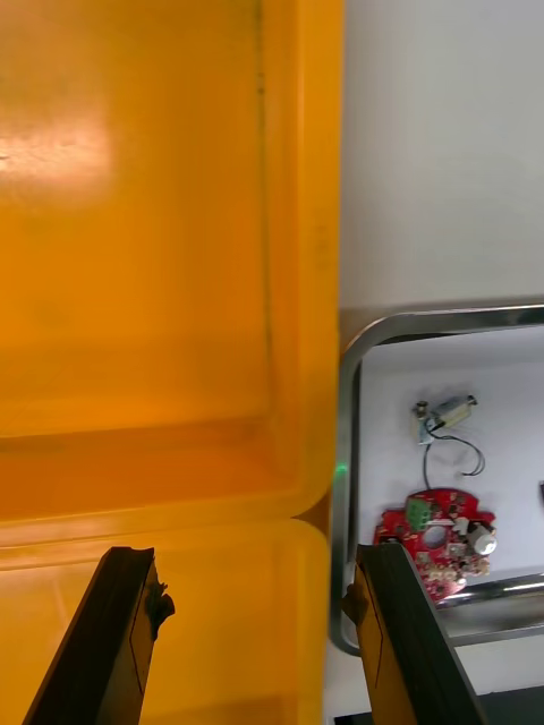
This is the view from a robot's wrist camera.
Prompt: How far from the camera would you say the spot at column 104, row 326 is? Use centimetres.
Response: approx. 23.9cm

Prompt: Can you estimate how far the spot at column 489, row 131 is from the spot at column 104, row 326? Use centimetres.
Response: approx. 22.4cm

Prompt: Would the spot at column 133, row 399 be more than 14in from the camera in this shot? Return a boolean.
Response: false

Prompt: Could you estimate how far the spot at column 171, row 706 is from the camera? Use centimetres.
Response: approx. 35.4cm

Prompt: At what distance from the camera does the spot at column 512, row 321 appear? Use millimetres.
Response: approx. 232mm

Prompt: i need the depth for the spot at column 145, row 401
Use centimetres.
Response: approx. 25.6cm

